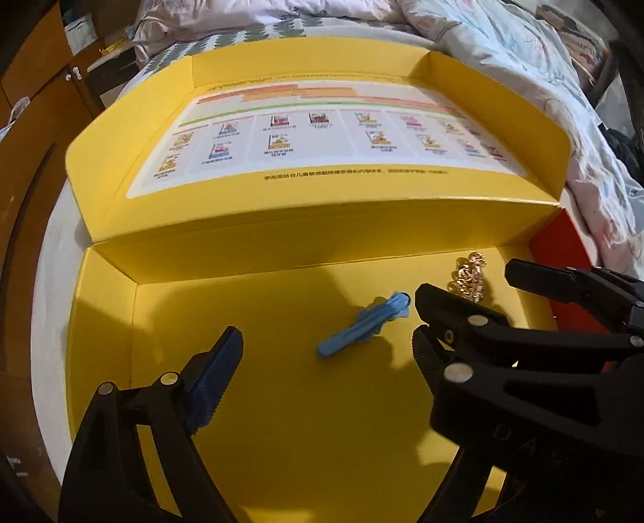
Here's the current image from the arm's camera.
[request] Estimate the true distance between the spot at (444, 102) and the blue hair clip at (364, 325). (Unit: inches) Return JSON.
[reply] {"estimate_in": 9.6}
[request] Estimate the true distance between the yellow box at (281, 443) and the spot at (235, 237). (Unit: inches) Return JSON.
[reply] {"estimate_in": 4.3}
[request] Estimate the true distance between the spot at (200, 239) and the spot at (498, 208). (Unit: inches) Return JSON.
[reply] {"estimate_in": 6.7}
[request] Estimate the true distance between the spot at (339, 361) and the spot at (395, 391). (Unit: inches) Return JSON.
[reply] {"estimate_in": 1.4}
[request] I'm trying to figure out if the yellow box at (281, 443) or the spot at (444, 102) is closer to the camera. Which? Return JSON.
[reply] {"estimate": "yellow box at (281, 443)"}
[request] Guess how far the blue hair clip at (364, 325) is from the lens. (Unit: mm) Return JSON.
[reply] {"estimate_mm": 122}
